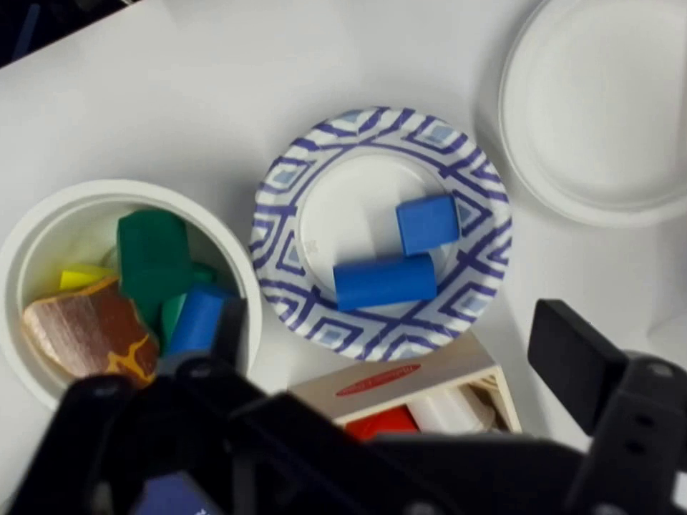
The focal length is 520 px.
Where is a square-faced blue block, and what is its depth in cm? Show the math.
Pixel: (426, 215)
Opposite edges: (399, 230), (457, 218)
Size in pixels = sqrt((457 - 399)^2 + (230 - 218)^2) = 59 px
Real size ≈ 3.6 cm
Distance from the camera = focal length * real size / size in pixels = 520 * 3.6 / 59 = 31.7 cm
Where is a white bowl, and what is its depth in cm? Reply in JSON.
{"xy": [64, 234], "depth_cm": 30.7}
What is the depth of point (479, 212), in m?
0.316
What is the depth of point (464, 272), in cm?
32.7
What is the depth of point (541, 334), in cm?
15.4
